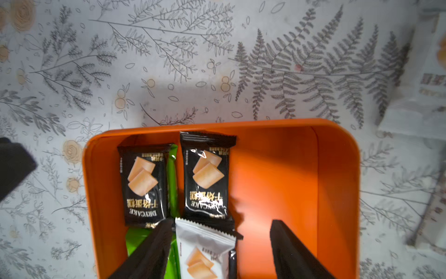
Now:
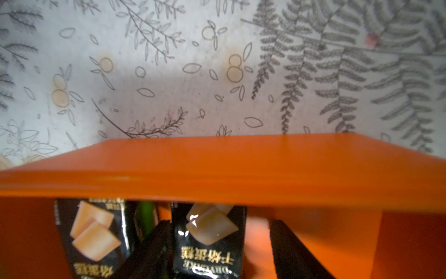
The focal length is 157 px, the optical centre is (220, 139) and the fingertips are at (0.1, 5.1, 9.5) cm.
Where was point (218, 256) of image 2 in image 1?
[212, 196]
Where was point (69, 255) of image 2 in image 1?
[125, 193]
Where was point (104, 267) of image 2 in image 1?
[145, 200]
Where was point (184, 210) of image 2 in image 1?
[191, 166]
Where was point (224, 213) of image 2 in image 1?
[215, 166]
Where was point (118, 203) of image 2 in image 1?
[158, 156]
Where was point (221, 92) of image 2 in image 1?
[217, 97]
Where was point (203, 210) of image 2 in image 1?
[203, 165]
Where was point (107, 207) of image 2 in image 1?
[151, 159]
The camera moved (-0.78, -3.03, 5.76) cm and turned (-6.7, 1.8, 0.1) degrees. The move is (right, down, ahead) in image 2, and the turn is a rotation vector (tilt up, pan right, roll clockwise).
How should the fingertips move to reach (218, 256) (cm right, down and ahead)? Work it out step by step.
Match in image 1: (212, 196)
Lens distortion: small
Without the rotation = (212, 196) rotated by (6.7, -1.8, -0.1) degrees = (207, 176)
Parallax in y = 176 - 256 = -80 px
Pixels from centre = 176 - 139 = 37 px
Depth = (focal length * move down - pixels from centre * move ahead) / parallax = (157 * (-3.03) - 37 * 5.76) / (-80) = (-475.71 - 213.12) / (-80) = -688.83 / (-80) = 8.6 cm
Right of the camera: about -0.2 cm
Down from the camera: about 6.0 cm
Offset = (right, down, depth) - fingertips = (-0.2, 6.0, 8.6) - (0.1, 5.1, 9.5) = (-0.3, 0.9, -0.9) cm
Between the fingers? yes
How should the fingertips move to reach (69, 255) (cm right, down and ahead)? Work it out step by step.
Match in image 1: (125, 193)
Lens distortion: small
Without the rotation = (125, 193) rotated by (6.7, -1.8, -0.1) degrees = (121, 174)
Parallax in y = 174 - 255 = -81 px
Pixels from centre = 174 - 139 = 35 px
Depth = (focal length * move down - pixels from centre * move ahead) / parallax = (157 * (-3.03) - 35 * 5.76) / (-81) = (-475.71 - 201.6) / (-81) = -677.31 / (-81) = 8.4 cm
Right of the camera: about -8.1 cm
Down from the camera: about 5.8 cm
Offset = (right, down, depth) - fingertips = (-8.1, 5.8, 8.4) - (0.1, 5.1, 9.5) = (-8.2, 0.7, -1.1) cm
Between the fingers? no
